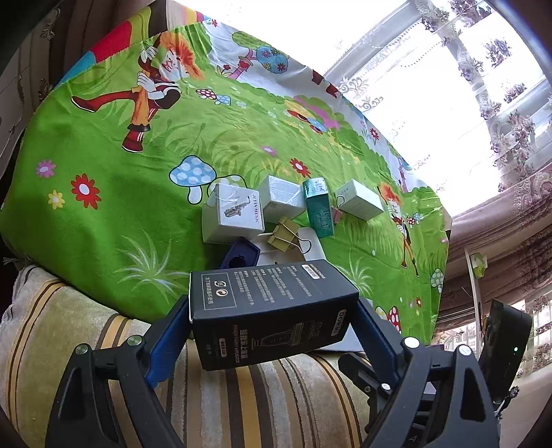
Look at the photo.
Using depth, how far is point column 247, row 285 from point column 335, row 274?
5 centimeters.

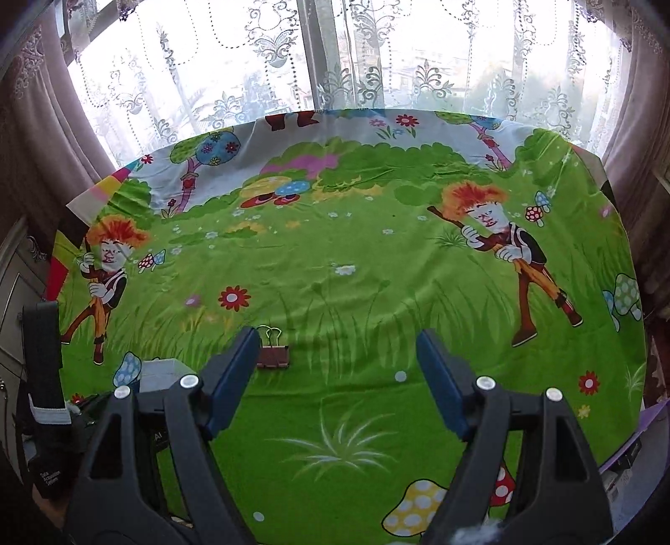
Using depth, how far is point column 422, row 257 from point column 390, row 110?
35 centimeters.

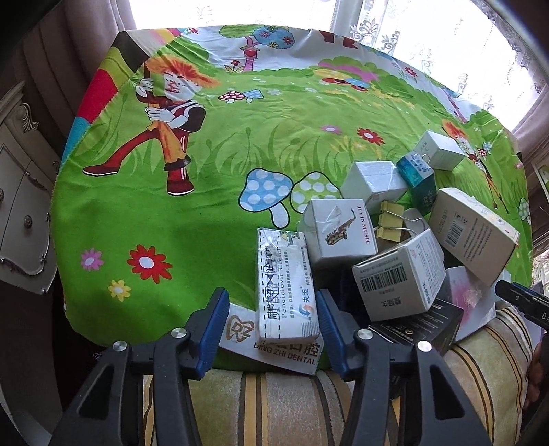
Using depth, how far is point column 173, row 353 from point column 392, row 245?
17 centimeters.

